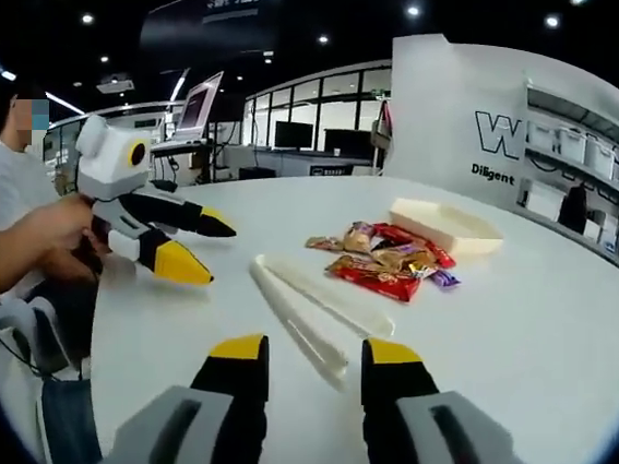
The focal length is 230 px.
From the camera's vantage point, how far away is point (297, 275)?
0.213 m

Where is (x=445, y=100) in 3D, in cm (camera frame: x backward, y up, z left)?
(-196.3, 149.9, -154.3)

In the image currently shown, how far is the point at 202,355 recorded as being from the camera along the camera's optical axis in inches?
4.55

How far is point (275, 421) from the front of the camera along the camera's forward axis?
0.083 m

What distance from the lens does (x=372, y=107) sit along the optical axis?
3138 millimetres

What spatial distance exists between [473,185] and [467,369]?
2.650 m

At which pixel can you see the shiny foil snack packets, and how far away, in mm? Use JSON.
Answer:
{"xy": [388, 262], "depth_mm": 226}

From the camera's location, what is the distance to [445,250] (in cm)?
26.1

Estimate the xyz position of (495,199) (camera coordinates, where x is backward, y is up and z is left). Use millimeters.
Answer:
(-1879, 365, -2008)

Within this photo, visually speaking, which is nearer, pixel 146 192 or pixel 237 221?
pixel 146 192

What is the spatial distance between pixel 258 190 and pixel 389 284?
1.447ft

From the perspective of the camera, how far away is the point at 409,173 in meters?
2.484

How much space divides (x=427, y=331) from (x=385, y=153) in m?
2.817

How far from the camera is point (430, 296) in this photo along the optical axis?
0.189 m

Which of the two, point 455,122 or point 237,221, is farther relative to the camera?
point 455,122

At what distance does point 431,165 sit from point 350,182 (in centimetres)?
207.1

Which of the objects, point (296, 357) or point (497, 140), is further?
point (497, 140)

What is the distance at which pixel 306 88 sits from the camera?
3897 millimetres
